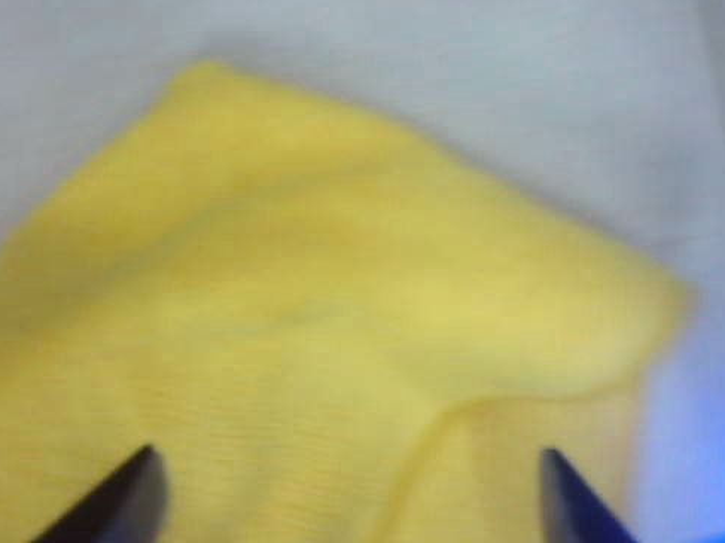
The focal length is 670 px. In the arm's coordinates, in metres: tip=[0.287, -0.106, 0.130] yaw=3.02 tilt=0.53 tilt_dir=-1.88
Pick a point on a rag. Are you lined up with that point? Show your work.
Rag: pixel (341, 290)
Spot straight below the gripper: (342, 322)
Gap right in the image ≈ -0.001 m
Gap up in the image ≈ 0.009 m
Image right, in the arm's axes = (cos(yaw), sin(yaw)) = (cos(3.02), sin(3.02)) = (-0.993, 0.121)
Image up, in the arm's axes = (-sin(yaw), cos(yaw)) = (-0.121, -0.993)
Move = gap right × image right + gap up × image up = -0.001 × (-0.993, 0.121) + 0.009 × (-0.121, -0.993) = (0.000, -0.009) m
Target = tip + move = (0.287, -0.106) + (0.000, -0.009) = (0.287, -0.115) m
Distance to move = √(0.000² + (-0.009)²) = 0.009 m
Lined up (within 0.02 m)? 0.009 < 0.02, so yes
